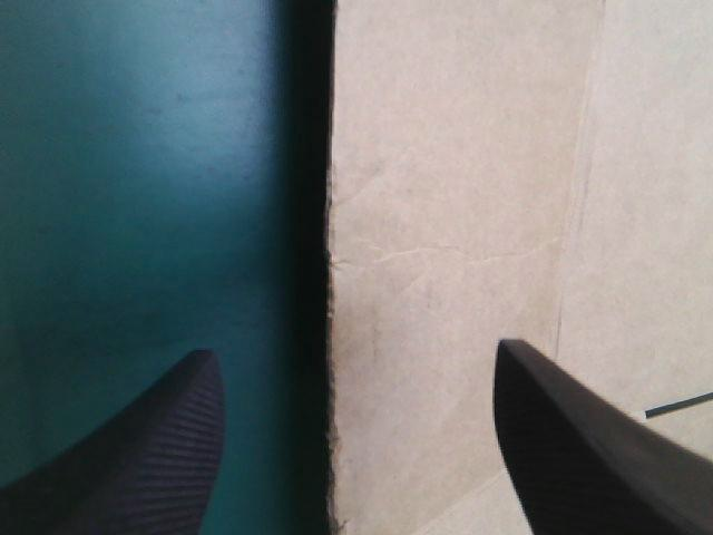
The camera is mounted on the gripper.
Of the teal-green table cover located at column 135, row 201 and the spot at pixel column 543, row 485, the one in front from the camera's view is the spot at pixel column 543, row 485.
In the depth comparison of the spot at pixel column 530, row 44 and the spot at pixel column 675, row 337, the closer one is the spot at pixel column 530, row 44.
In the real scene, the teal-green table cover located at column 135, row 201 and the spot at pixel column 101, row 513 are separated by 85 mm, point to point.
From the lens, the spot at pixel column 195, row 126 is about 138 mm away.
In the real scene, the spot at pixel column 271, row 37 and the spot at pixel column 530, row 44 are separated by 78 mm, point to point.
